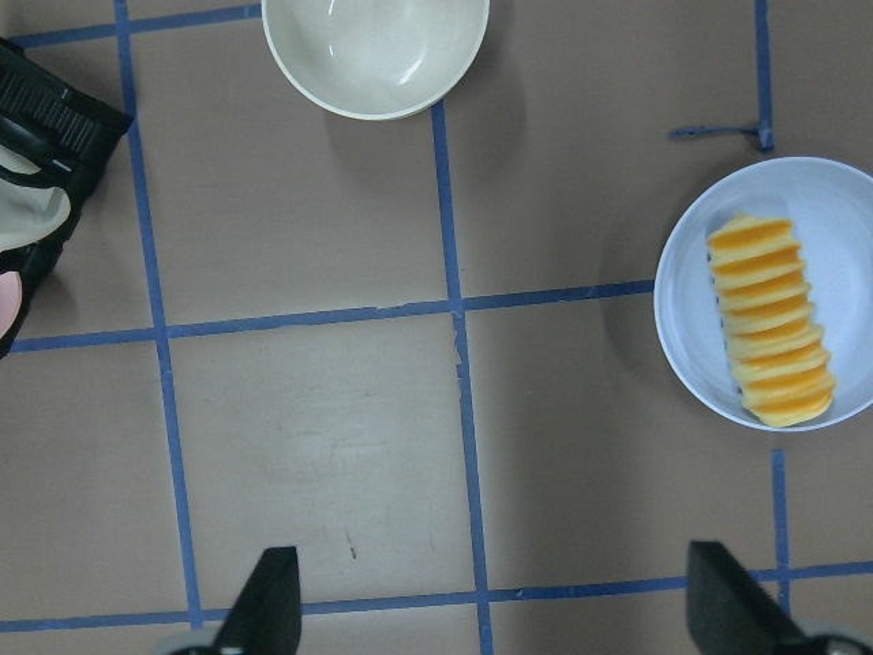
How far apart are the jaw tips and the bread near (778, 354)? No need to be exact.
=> Approximately 36 cm.
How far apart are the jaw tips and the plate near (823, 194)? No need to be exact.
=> Approximately 44 cm.
